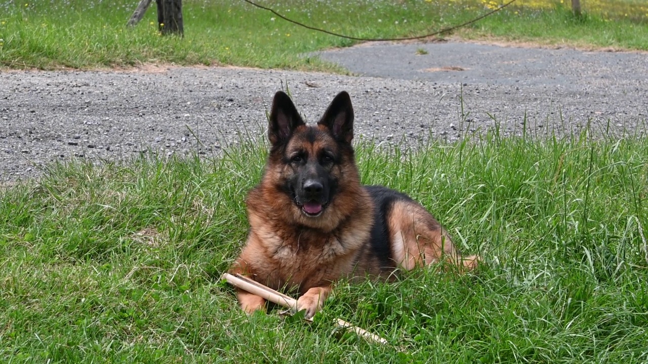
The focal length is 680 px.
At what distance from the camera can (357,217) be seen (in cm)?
416

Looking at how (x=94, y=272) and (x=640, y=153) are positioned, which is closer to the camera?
(x=94, y=272)

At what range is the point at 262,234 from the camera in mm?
4020

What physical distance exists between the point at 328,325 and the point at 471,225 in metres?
1.46

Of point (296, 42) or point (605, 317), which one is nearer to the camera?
point (605, 317)

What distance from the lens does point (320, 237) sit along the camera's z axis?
4.01 metres

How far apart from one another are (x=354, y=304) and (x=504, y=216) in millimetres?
1469

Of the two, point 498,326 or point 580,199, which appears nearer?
point 498,326

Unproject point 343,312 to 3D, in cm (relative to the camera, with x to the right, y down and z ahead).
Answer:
(11, 71, 367)

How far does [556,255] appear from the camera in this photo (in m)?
3.88

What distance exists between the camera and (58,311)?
3438 millimetres

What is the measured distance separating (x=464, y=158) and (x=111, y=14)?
40.5ft

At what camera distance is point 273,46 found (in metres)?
14.3

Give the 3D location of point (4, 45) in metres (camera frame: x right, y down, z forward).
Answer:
(-4.15, -1.77, 8.79)

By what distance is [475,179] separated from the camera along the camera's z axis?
4.90 metres

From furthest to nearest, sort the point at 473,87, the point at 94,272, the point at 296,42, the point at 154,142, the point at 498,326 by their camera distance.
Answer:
1. the point at 296,42
2. the point at 473,87
3. the point at 154,142
4. the point at 94,272
5. the point at 498,326

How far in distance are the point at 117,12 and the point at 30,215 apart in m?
13.0

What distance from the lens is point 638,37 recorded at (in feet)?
49.2

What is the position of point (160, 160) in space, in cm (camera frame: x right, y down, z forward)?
(-127, -17, 527)

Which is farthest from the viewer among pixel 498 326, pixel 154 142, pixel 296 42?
pixel 296 42

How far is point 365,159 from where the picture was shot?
5.44 meters

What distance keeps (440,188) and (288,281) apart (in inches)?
61.2

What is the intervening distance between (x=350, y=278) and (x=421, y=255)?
0.54 metres
